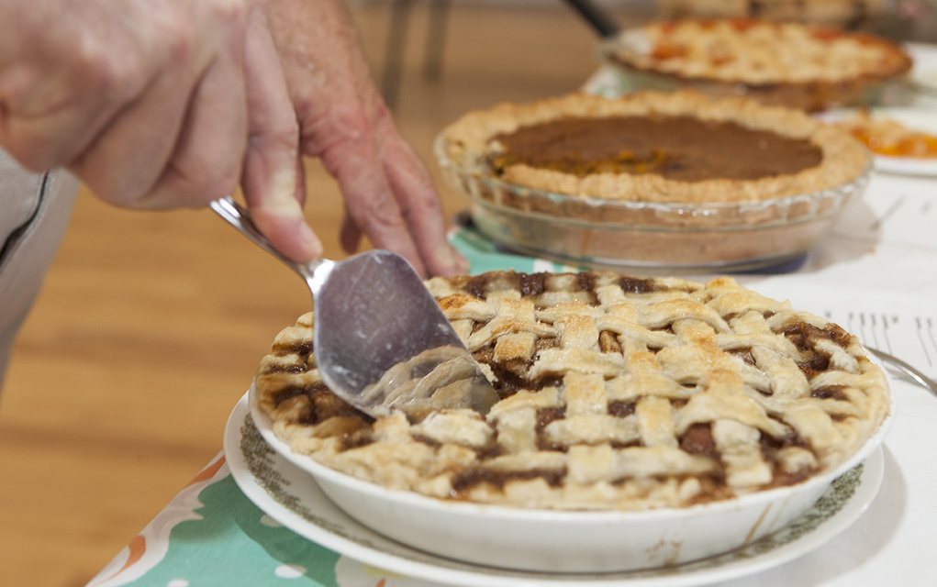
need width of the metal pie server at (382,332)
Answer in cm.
Around 5.5 cm across.
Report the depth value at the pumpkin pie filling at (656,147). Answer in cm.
About 93.2 cm from the camera.
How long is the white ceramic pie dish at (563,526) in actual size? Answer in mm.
Approximately 204 mm.
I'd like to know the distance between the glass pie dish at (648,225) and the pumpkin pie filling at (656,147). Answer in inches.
5.5 in or so.
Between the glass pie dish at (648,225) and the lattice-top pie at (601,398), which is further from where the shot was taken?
Probably the glass pie dish.
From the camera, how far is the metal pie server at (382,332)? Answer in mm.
577 mm from the camera.
